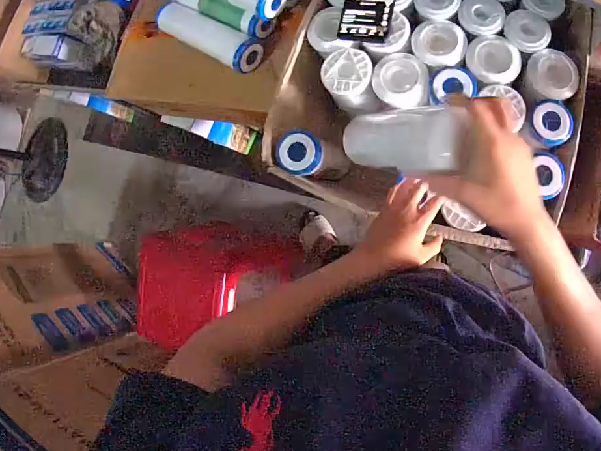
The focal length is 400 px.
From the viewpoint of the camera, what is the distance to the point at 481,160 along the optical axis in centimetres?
28.4

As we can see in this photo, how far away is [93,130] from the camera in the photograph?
63.14 inches

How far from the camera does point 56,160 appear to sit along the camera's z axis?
1.722 metres

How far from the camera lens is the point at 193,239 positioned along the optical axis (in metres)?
1.397

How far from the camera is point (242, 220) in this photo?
1.366 metres

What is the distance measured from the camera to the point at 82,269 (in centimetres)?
128.6

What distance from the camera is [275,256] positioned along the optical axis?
1235 mm

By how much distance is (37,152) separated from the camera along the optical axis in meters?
1.781

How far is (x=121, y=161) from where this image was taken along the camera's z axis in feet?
5.130
